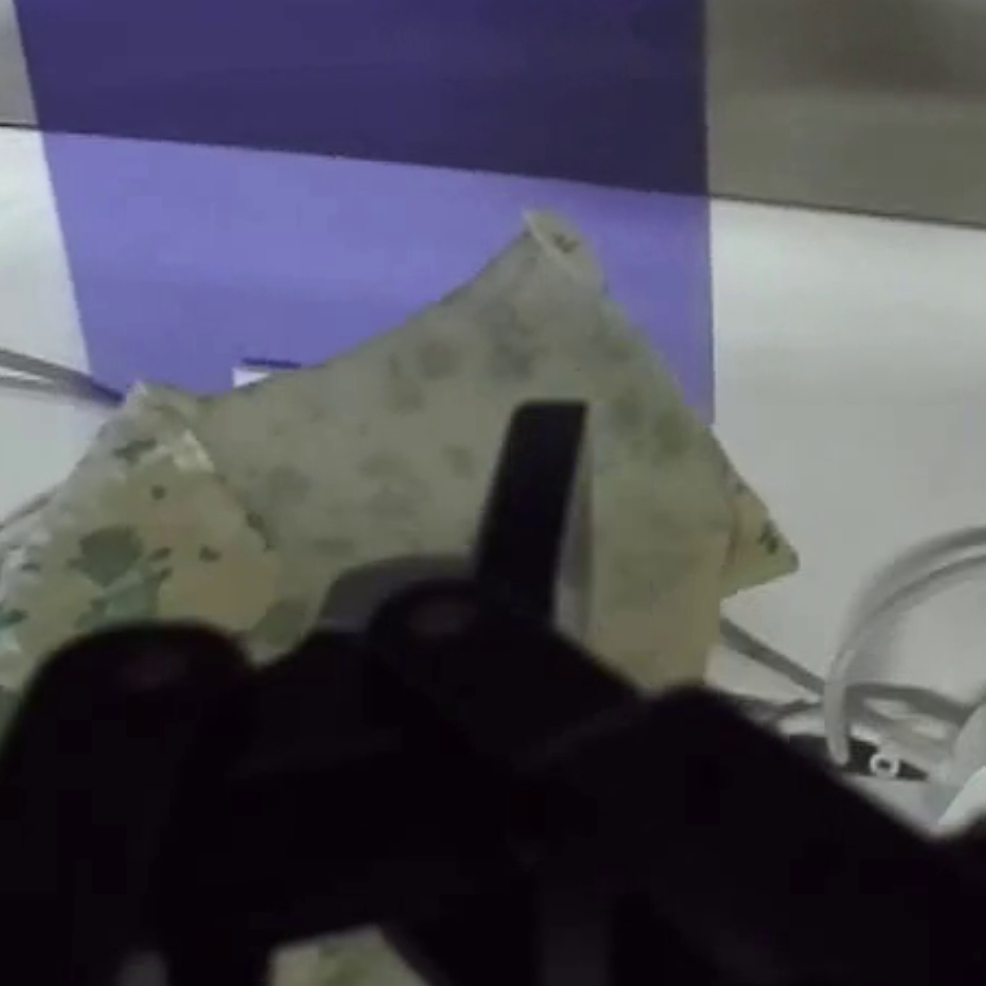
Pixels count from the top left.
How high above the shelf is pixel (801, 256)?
about 0.0 cm
